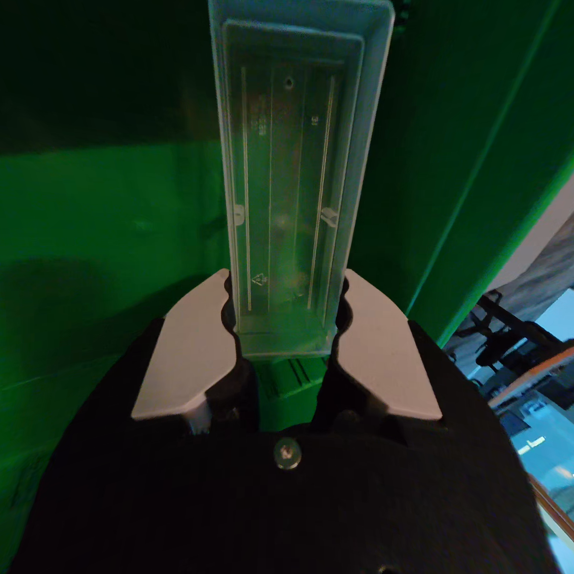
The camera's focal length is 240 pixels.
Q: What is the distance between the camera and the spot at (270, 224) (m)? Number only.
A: 0.12
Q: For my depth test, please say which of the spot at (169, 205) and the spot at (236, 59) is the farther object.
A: spot at (169, 205)
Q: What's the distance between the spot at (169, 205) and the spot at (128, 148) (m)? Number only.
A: 0.03
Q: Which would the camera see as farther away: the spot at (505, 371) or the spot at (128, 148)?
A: spot at (505, 371)
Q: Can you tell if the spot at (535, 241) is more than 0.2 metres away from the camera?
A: Yep.
